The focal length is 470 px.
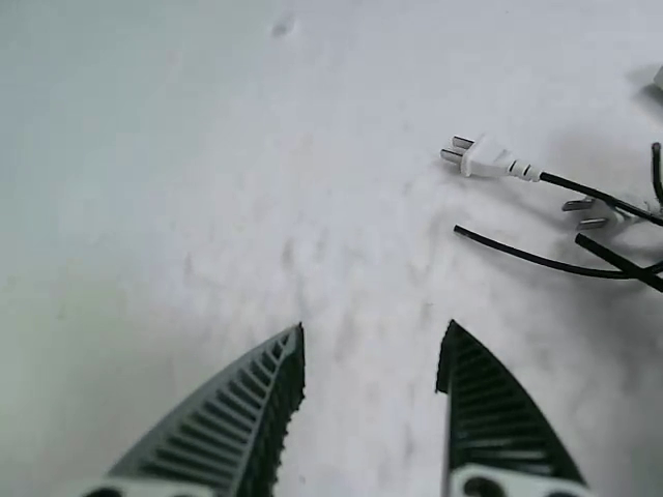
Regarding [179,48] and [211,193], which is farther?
[179,48]

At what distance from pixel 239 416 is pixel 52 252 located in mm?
206

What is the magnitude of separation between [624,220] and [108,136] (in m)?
0.290

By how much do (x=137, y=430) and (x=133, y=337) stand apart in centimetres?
4.3

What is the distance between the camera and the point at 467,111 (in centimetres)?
27.6

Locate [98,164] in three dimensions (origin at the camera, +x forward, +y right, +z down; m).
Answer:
(0.280, -0.139, -0.051)

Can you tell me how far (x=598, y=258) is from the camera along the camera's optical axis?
219mm

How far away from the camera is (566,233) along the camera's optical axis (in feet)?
0.747

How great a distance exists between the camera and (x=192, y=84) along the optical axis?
1.021ft

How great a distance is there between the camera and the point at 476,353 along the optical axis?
0.377 ft

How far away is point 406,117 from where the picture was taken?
278mm

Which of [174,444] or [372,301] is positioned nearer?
[174,444]

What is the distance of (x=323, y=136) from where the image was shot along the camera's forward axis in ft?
0.907

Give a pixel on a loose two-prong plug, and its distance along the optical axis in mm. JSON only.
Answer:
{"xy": [486, 157], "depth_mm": 239}

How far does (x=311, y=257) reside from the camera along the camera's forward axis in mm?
234

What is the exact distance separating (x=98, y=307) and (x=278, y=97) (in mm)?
162

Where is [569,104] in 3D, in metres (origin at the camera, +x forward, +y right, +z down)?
(0.272, 0.137, -0.084)

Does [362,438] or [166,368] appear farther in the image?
[166,368]
